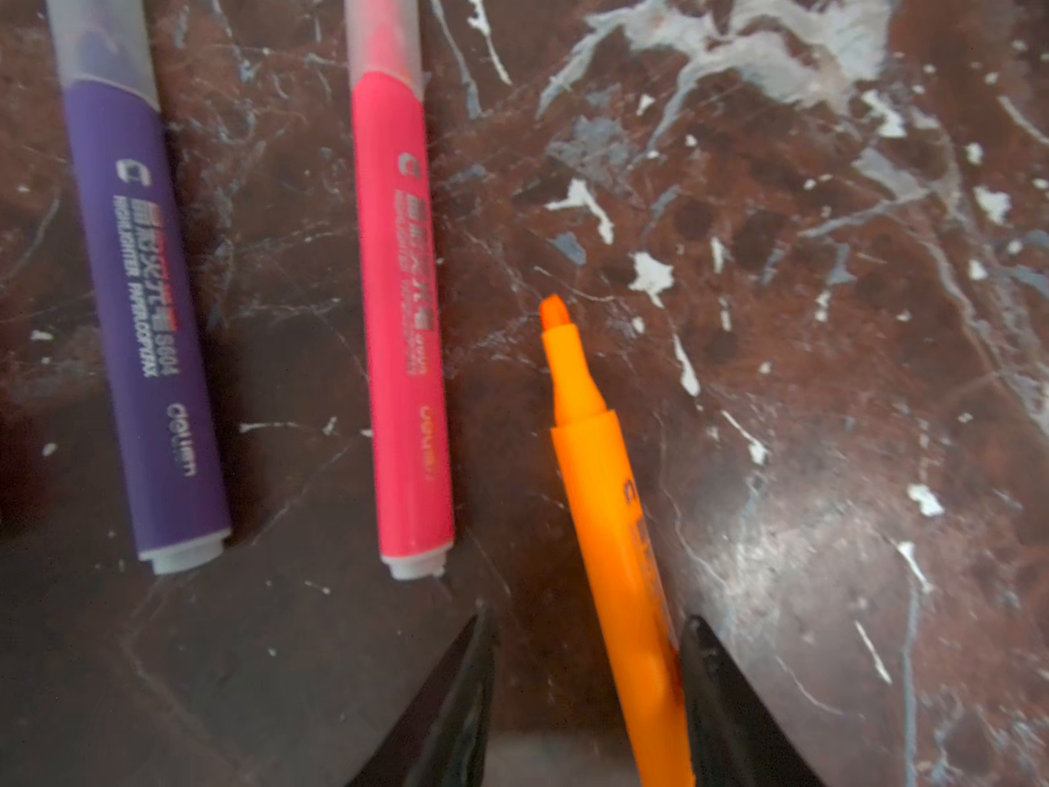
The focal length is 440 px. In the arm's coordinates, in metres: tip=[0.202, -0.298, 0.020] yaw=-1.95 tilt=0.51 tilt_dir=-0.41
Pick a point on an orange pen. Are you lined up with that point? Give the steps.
Orange pen: pixel (591, 449)
Going straight down, the gripper lands at: (585, 619)
Offset right in the picture ≈ 0.001 m
Offset up in the picture ≈ 0.039 m
Picture right, in the arm's axes = (cos(yaw), sin(yaw)) = (cos(-1.95), sin(-1.95)) = (-0.370, -0.929)
Picture up, in the arm's axes = (-sin(yaw), cos(yaw)) = (0.929, -0.370)
Move = offset right × picture right + offset up × picture up = 0.001 × (-0.370, -0.929) + 0.039 × (0.929, -0.370) = (0.036, -0.015) m
Goal = tip + move = (0.202, -0.298) + (0.036, -0.015) = (0.238, -0.313) m
Length of the move = √(0.036² + (-0.015)²) = 0.039 m
Lined up (within 0.02 m)? 0.039 ≥ 0.02, so no
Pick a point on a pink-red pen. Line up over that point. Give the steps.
Pink-red pen: pixel (385, 61)
Going straight down, the gripper lands at: (585, 619)
Offset right in the picture ≈ -0.043 m
Offset up in the picture ≈ 0.118 m
Picture right, in the arm's axes = (cos(yaw), sin(yaw)) = (cos(-1.95), sin(-1.95)) = (-0.370, -0.929)
Picture up, in the arm's axes = (-sin(yaw), cos(yaw)) = (0.929, -0.370)
Move = offset right × picture right + offset up × picture up = -0.043 × (-0.370, -0.929) + 0.118 × (0.929, -0.370) = (0.126, -0.004) m
Goal = tip + move = (0.202, -0.298) + (0.126, -0.004) = (0.328, -0.302) m
Length of the move = √(0.126² + (-0.004)²) = 0.126 m
Lined up before the move (within 0.02 m)? 0.126 ≥ 0.02, so no
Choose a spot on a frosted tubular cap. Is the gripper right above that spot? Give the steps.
Frosted tubular cap: pixel (97, 28)
Going straight down, the gripper lands at: (585, 619)
Offset right in the picture ≈ -0.107 m
Offset up in the picture ≈ 0.126 m
Picture right, in the arm's axes = (cos(yaw), sin(yaw)) = (cos(-1.95), sin(-1.95)) = (-0.370, -0.929)
Picture up, in the arm's axes = (-sin(yaw), cos(yaw)) = (0.929, -0.370)
Move = offset right × picture right + offset up × picture up = -0.107 × (-0.370, -0.929) + 0.126 × (0.929, -0.370) = (0.157, 0.053) m
Goal = tip + move = (0.202, -0.298) + (0.157, 0.053) = (0.359, -0.245) m
Length of the move = √(0.157² + 0.053²) = 0.166 m
Lined up (within 0.02 m)? 0.166 ≥ 0.02, so no
